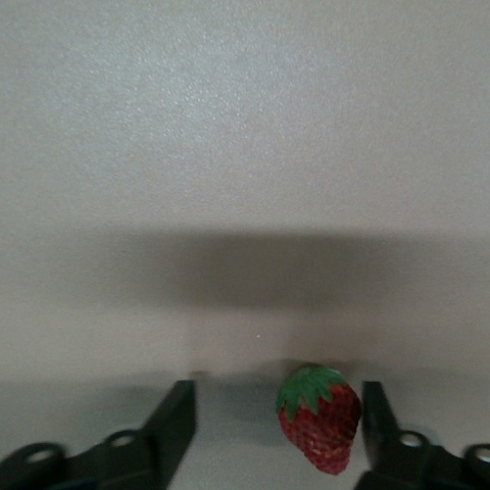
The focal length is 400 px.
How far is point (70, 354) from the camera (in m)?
0.151
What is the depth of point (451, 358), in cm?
17.0
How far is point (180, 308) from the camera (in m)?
0.153
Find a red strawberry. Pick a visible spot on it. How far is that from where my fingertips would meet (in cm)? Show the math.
Where the fingertips would meet: pixel (278, 399), depth ≈ 16.4 cm
Red strawberry: pixel (319, 408), depth ≈ 13.8 cm
Forward = object depth - fingertip depth = 13.8 - 16.4 = -2.6 cm
Right of the fingertips ≈ 1.6 cm
Down from the fingertips ≈ -0.7 cm
Straight-line distance = √(forward² + right² + down²) = √((-2.6)² + 1.6² + (-0.7)²) = 3.1 cm
